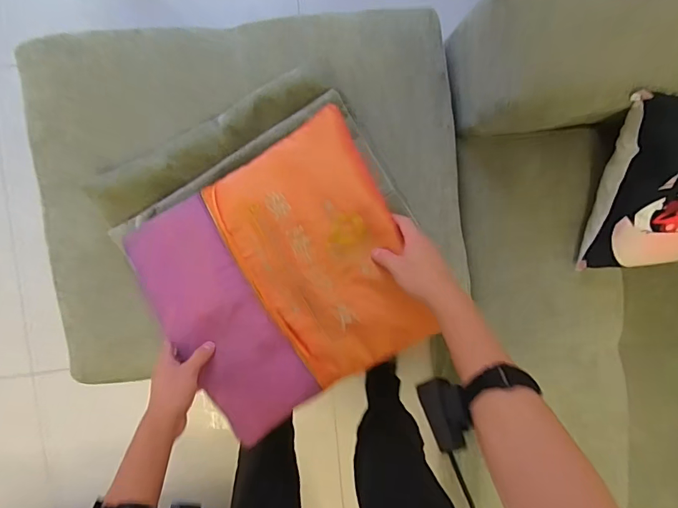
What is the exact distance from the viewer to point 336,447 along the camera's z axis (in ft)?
4.008

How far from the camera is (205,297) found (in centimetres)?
58.0

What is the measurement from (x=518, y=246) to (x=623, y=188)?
22.0 centimetres

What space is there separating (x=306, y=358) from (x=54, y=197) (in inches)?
20.79

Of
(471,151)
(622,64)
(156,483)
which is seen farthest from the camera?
(471,151)

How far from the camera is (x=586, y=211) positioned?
86.6 cm

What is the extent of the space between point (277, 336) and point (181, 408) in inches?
6.17

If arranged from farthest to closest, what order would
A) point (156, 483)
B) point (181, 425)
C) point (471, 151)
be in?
point (471, 151) > point (181, 425) > point (156, 483)

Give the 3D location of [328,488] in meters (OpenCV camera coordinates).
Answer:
(-0.028, 0.639, 1.171)

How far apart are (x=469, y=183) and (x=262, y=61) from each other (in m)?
0.464

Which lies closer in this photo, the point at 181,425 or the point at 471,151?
the point at 181,425

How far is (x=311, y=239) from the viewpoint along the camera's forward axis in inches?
22.99

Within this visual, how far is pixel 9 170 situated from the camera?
111.4 cm

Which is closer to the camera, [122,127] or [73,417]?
[122,127]

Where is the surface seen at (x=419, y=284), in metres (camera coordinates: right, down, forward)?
(0.092, 0.035, 0.491)

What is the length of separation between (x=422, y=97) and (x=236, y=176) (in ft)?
1.338

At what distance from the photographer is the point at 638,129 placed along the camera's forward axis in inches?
27.82

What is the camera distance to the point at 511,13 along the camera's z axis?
0.658 m

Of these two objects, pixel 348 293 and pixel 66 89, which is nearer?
pixel 348 293

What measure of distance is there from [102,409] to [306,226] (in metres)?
1.194

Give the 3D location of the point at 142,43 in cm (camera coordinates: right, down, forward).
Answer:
(-33.8, -36.2, 73.7)

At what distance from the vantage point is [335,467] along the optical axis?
119.8cm

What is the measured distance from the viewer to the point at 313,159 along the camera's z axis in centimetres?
59.2
